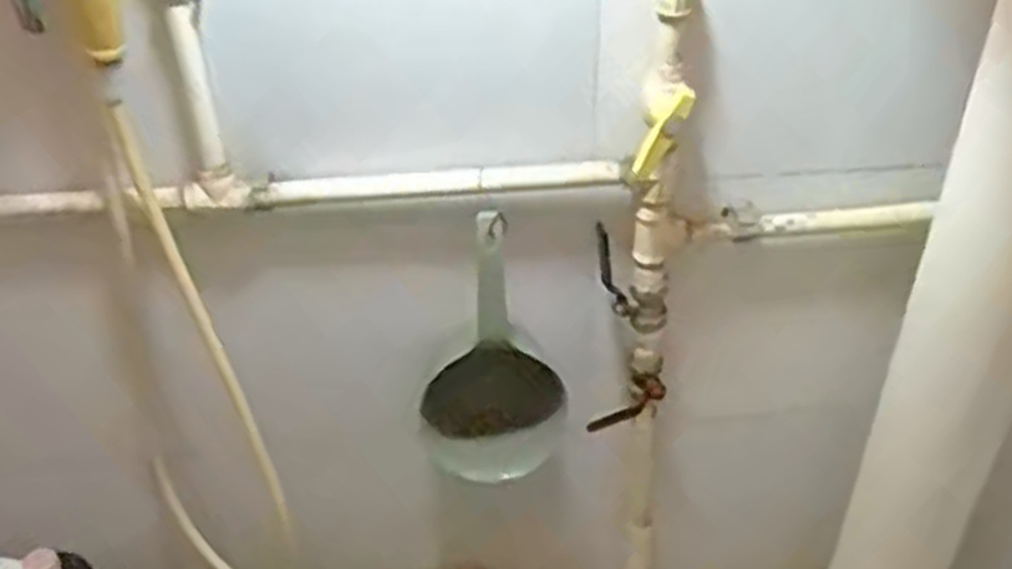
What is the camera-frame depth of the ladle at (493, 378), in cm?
88.6
